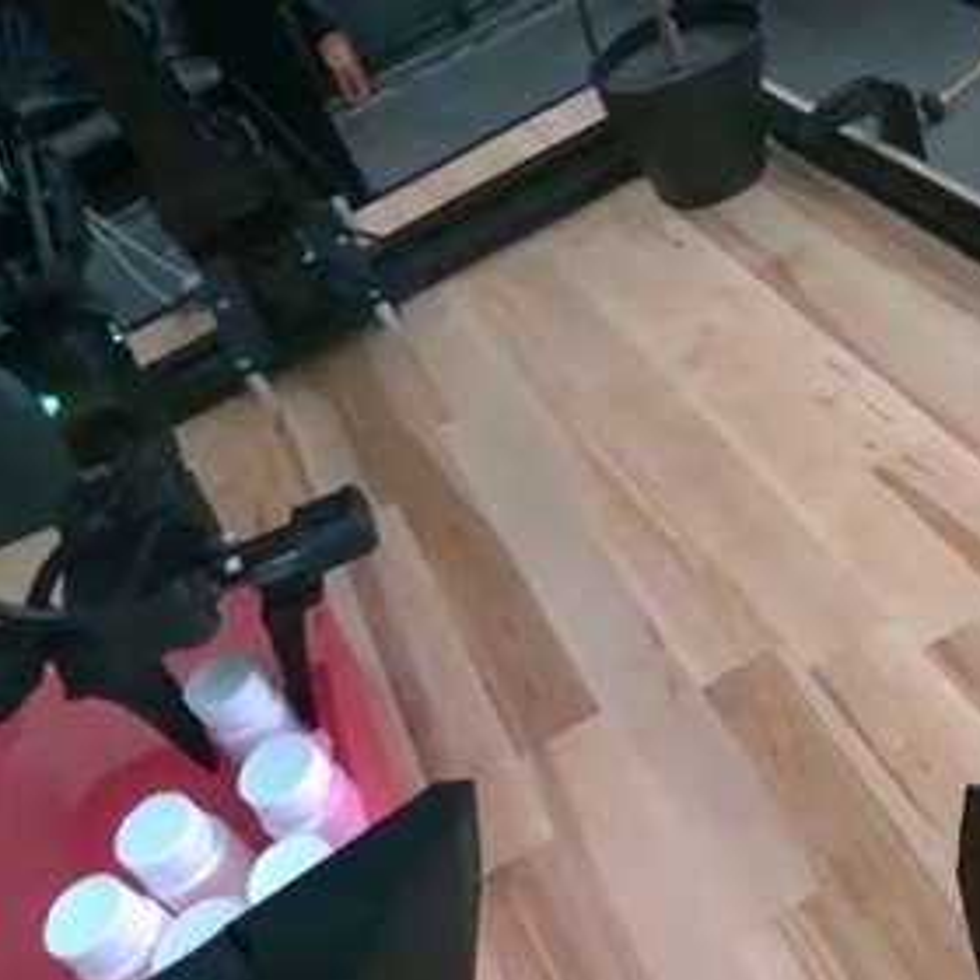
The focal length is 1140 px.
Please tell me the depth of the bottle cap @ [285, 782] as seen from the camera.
About 46 cm.
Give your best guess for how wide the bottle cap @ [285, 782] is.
Close to 4 cm.
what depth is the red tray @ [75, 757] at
Somewhere near 59 cm.
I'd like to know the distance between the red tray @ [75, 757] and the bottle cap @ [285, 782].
Roughly 20 cm.
